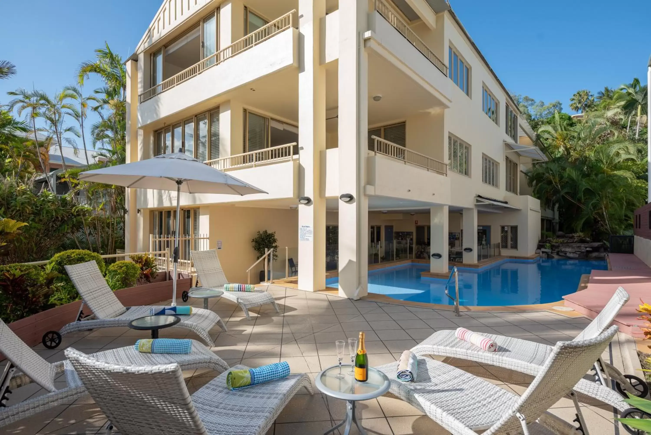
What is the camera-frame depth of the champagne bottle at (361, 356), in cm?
266.2
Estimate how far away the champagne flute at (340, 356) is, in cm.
278.7
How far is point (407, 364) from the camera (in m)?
3.018
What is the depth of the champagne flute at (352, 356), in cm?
280.3
